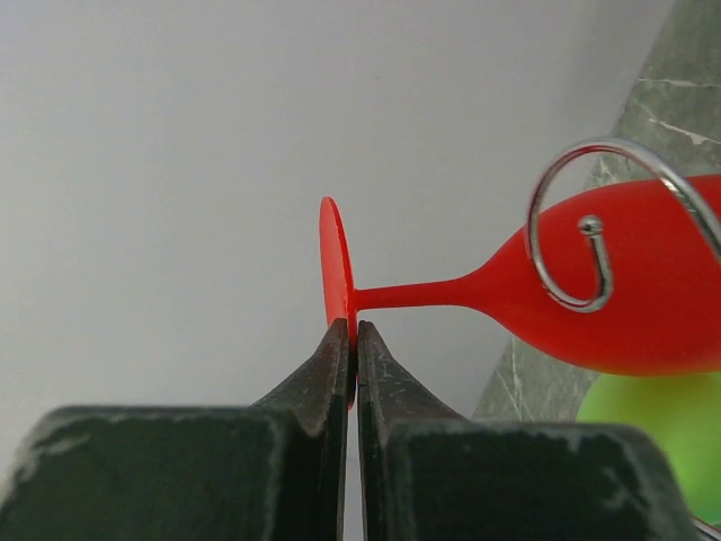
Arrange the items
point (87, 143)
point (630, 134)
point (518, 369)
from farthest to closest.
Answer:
point (518, 369) > point (630, 134) > point (87, 143)

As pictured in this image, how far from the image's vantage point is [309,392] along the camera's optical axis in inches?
3.38

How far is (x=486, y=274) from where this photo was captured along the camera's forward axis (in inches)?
6.49

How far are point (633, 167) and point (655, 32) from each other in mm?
130

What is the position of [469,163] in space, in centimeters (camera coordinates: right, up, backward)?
(11.3, 11.3, -45.3)

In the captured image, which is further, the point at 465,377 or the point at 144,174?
the point at 465,377

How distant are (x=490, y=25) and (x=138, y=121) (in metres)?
0.304

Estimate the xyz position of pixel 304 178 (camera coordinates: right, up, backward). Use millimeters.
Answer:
(-50, 87, -406)

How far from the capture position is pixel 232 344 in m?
0.485

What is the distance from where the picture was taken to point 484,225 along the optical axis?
19.94 inches

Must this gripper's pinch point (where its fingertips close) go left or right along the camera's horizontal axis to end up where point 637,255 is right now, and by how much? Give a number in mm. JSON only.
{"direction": "right", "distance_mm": 94}

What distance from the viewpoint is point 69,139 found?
0.332 meters

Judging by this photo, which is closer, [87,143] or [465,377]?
[87,143]

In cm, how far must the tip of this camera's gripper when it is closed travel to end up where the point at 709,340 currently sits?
11.9

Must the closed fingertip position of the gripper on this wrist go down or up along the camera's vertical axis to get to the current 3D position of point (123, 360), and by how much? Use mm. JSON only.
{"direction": "down", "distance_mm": 70}

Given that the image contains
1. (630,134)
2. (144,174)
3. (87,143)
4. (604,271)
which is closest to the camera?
(604,271)

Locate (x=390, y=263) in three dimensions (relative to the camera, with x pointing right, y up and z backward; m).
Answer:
(0.035, 0.011, -0.494)

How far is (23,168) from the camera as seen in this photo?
33.3 centimetres

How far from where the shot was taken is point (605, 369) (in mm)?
163

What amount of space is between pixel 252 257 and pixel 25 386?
10.18 inches

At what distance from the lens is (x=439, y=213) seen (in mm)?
477

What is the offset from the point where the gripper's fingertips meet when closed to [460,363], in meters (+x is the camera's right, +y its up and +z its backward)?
(0.144, -0.111, -0.488)

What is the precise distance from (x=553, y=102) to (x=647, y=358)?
36.2 centimetres

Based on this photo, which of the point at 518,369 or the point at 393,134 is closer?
the point at 393,134

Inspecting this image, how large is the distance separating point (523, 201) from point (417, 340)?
0.218m

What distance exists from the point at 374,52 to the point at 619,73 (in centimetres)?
26.7

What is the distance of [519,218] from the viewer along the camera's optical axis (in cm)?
51.7
